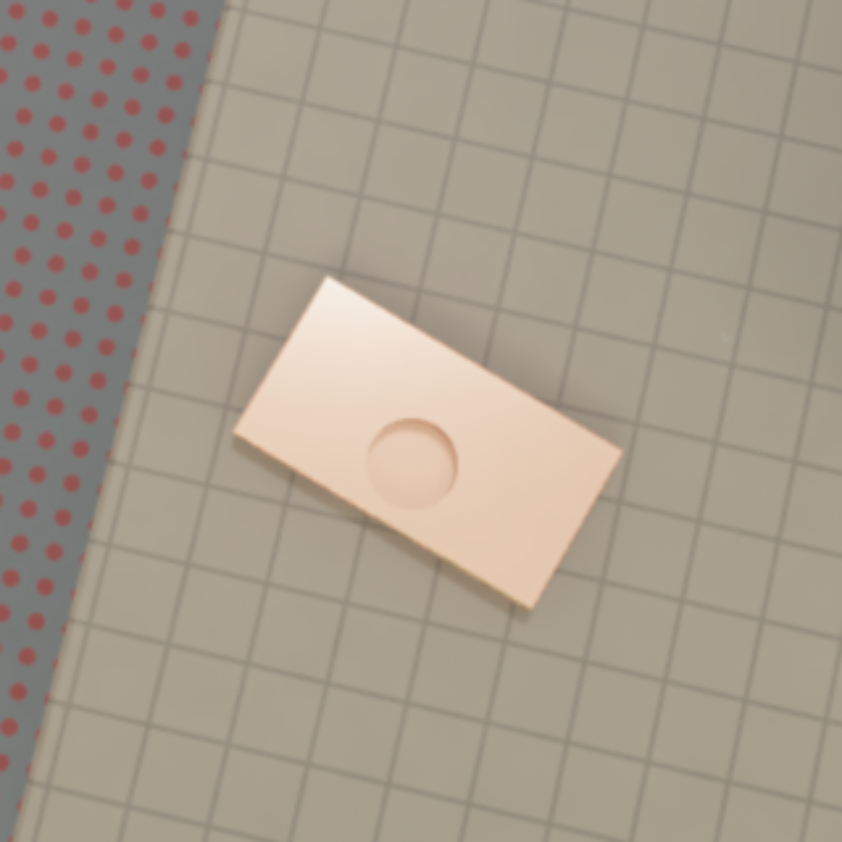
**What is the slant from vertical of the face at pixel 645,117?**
90°

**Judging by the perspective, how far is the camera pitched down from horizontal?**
82°

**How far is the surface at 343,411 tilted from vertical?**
90°

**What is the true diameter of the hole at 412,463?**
1.0 inches

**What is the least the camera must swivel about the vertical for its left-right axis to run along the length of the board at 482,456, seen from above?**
30°

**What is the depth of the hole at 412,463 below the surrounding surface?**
0.3 inches

